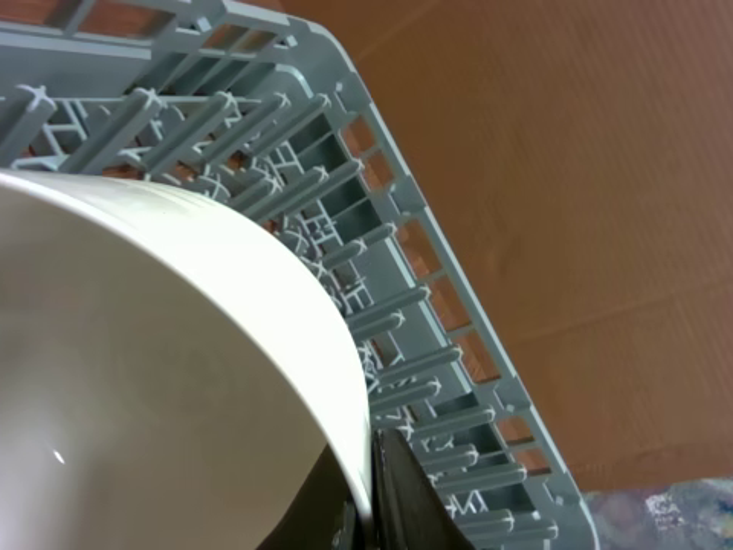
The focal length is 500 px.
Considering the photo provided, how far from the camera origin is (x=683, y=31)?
0.420m

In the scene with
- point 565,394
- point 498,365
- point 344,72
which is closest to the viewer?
point 344,72

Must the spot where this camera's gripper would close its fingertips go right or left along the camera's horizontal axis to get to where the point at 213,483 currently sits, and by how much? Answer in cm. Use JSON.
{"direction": "left", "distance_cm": 4.2}

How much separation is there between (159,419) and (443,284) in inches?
12.18

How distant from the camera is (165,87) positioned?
0.318 m

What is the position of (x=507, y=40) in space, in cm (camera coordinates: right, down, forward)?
(13.8, -22.9, 47.9)

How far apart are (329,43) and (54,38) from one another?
18.9cm

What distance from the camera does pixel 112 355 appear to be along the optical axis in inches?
5.14

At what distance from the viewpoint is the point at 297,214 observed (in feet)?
1.271

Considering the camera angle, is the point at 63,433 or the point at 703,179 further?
the point at 703,179

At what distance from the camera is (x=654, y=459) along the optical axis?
1.747ft

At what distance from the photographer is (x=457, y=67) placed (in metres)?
0.506

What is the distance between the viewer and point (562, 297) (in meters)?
0.523

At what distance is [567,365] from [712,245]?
0.185m

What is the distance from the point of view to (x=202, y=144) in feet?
1.125

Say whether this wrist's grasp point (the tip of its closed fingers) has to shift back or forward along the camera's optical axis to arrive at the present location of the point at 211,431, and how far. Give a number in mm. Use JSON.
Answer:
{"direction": "forward", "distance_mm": 40}

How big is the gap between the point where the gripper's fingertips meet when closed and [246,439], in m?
0.050

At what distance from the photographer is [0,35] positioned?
0.702 feet

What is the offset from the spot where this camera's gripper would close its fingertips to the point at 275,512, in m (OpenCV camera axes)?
(-0.023, 0.027, 0.033)

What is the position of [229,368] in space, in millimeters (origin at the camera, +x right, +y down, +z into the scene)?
(-36, 25, 130)

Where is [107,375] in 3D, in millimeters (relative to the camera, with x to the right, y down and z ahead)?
(-69, 27, 132)

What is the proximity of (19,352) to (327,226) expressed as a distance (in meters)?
0.305

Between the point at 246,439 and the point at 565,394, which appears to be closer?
the point at 246,439

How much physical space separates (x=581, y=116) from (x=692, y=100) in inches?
3.57

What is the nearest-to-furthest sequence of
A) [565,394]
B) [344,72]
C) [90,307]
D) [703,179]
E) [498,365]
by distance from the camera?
[90,307]
[344,72]
[498,365]
[703,179]
[565,394]

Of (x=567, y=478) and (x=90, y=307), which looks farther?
(x=567, y=478)

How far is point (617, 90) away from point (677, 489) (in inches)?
16.87
